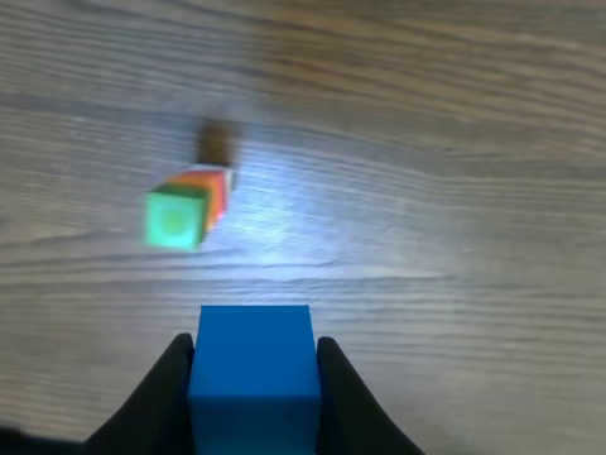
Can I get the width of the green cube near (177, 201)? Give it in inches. 1 in
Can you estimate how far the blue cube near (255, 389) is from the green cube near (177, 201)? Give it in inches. 5 in
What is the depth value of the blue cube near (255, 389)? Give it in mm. 77 mm
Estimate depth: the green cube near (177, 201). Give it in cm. 19 cm
